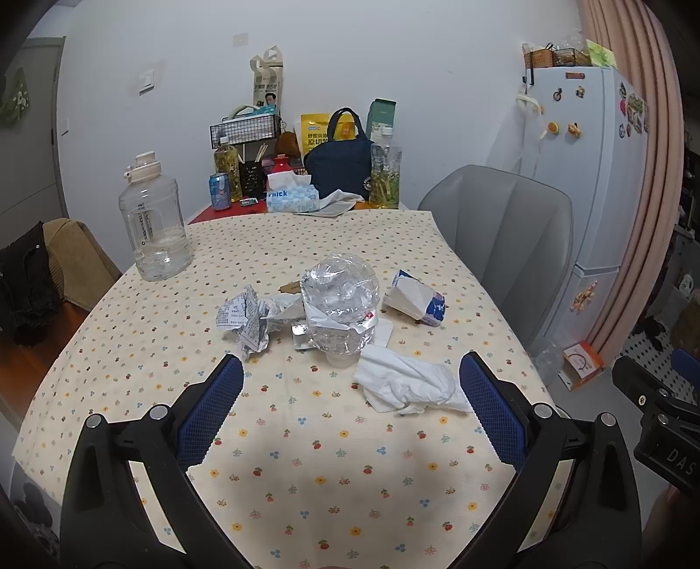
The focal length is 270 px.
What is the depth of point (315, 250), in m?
0.500
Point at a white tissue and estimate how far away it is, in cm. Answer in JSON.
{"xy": [404, 384], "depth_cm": 20.4}
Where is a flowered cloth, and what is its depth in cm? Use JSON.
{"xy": [309, 479], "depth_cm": 16.4}
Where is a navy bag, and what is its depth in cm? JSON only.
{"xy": [339, 164], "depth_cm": 73.6}
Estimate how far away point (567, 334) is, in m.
0.976
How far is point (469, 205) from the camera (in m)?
0.711
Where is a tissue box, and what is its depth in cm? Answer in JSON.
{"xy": [411, 297], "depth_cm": 29.1}
